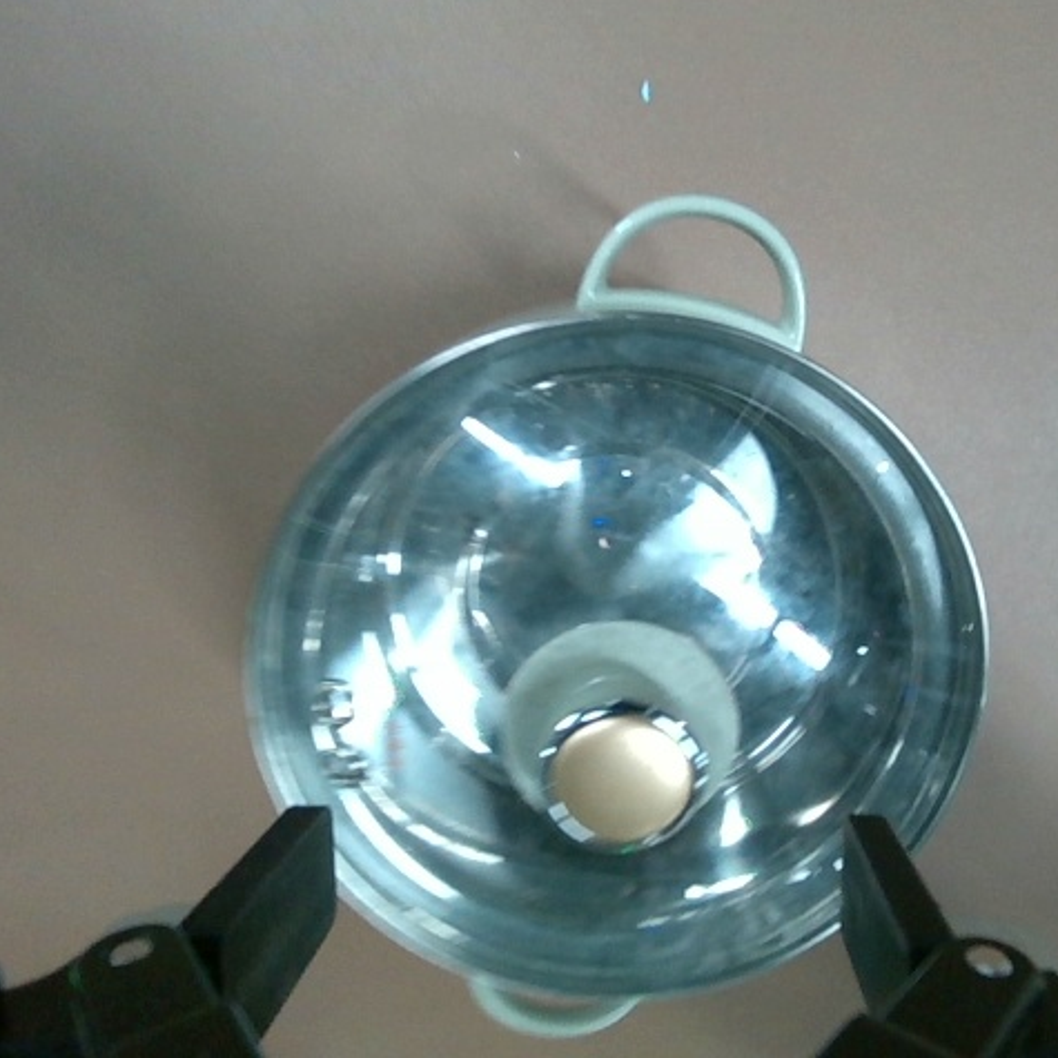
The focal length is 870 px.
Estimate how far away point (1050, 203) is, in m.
0.379
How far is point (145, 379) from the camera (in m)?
0.378
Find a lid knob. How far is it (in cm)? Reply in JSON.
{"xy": [618, 778], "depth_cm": 21.9}
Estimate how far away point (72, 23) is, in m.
0.345
